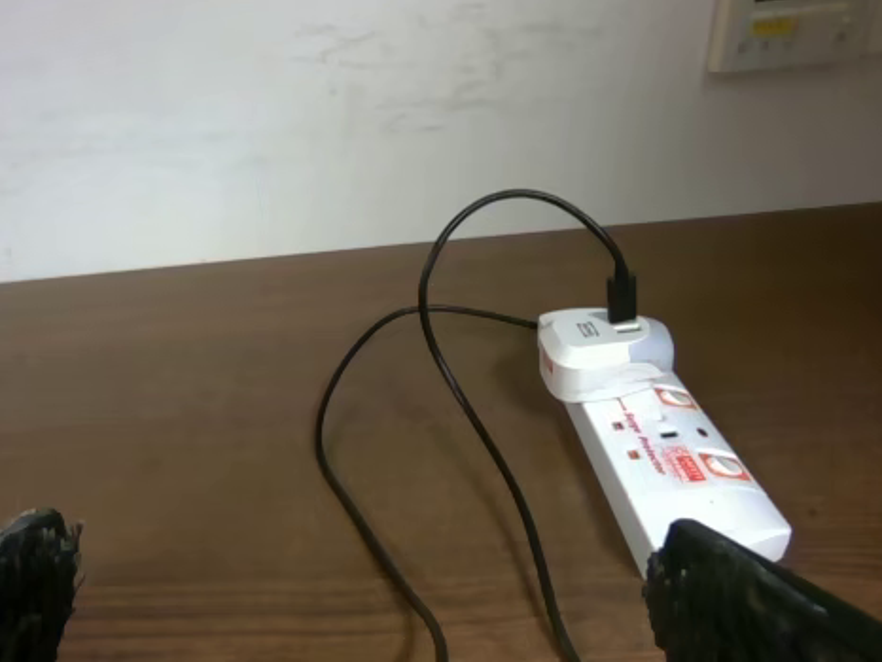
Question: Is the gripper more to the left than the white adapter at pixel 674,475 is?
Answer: Yes.

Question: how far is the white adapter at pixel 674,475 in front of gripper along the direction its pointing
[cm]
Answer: Around 16.4 centimeters forward.

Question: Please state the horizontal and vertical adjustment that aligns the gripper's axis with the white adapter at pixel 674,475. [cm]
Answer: Move 14.5 centimeters right and 11.8 centimeters down.

